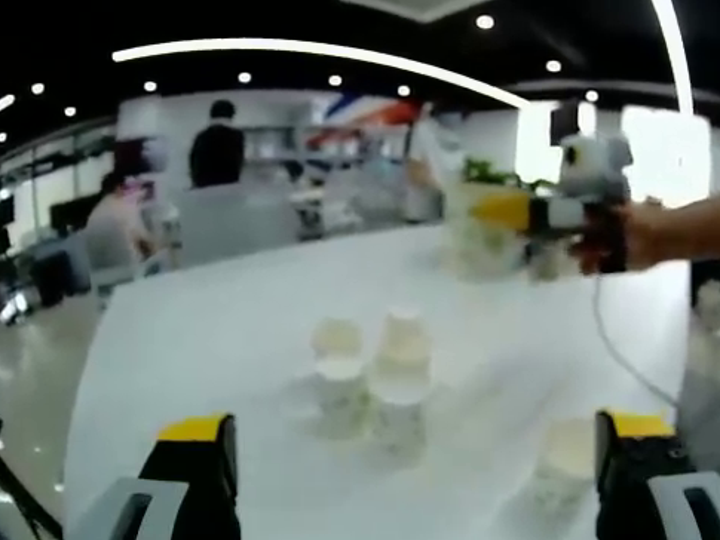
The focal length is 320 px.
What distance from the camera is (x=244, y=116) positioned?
4.374 m

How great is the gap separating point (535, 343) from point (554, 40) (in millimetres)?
4137

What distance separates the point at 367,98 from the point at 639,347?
5965 millimetres

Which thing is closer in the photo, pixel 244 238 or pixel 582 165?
pixel 582 165

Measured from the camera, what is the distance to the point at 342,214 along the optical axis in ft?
9.396

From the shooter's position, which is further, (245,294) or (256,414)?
(245,294)

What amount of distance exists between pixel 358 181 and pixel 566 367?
2746mm

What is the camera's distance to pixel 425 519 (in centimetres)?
21.7

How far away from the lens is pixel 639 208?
223mm

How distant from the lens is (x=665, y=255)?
0.684 ft

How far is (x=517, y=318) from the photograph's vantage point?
1.866 feet

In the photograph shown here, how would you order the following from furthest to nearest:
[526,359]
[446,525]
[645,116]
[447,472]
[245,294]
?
[645,116] > [245,294] > [526,359] > [447,472] > [446,525]

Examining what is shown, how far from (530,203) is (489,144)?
6774 millimetres

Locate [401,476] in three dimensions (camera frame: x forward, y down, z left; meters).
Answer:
(0.269, 0.209, -0.035)

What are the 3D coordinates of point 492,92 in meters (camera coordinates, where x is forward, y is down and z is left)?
(4.451, -3.079, -2.133)

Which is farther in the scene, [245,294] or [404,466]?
[245,294]

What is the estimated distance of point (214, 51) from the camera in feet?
11.892

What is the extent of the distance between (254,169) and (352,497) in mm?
5020

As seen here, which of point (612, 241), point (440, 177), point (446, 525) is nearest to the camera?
point (446, 525)

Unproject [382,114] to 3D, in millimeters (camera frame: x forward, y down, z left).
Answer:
(5527, -2960, -343)

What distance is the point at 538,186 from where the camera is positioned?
29.64 inches

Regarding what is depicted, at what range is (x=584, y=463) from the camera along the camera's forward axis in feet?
0.547

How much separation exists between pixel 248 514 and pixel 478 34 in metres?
4.531
